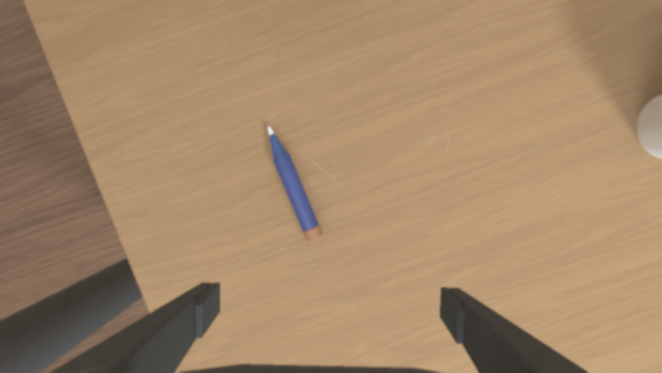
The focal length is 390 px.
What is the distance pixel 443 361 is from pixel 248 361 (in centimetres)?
19.7

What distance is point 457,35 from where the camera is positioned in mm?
368

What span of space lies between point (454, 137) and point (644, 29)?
0.656 feet

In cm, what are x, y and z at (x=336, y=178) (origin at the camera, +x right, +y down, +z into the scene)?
(0.6, -0.8, 38.1)

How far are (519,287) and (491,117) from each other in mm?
169

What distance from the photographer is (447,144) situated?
377mm

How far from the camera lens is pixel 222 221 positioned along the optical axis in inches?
15.24

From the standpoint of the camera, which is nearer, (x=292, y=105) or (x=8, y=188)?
(x=292, y=105)

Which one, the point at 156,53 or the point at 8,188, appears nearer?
the point at 156,53

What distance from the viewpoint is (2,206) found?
1.151 meters

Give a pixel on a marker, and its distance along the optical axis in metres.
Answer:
(295, 190), 0.366 metres

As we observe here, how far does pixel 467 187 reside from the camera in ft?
1.246

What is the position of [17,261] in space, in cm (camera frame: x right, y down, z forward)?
(-93.4, 22.3, 116.5)

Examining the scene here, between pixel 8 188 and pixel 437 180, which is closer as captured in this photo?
pixel 437 180

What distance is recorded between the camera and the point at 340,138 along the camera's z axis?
14.88 inches

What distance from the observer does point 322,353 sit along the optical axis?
0.397m

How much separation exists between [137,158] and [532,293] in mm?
412

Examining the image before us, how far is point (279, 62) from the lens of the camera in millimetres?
373
